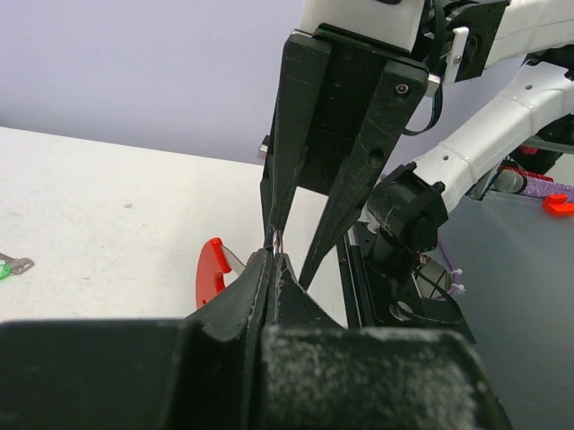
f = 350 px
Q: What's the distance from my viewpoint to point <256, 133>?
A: approx. 69.1 cm
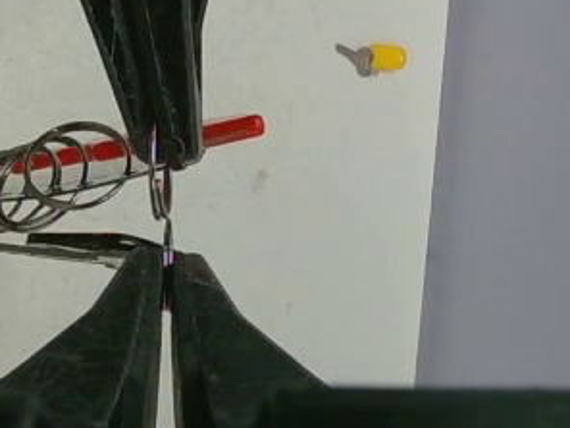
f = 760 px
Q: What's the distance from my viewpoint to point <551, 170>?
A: approx. 72.2 cm
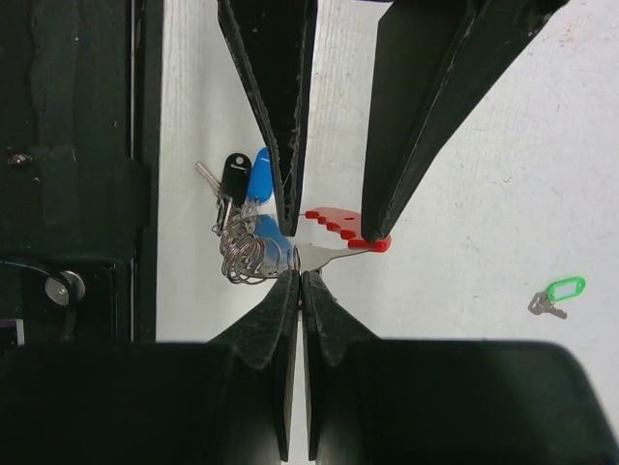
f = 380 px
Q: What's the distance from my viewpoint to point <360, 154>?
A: approx. 33.6 cm
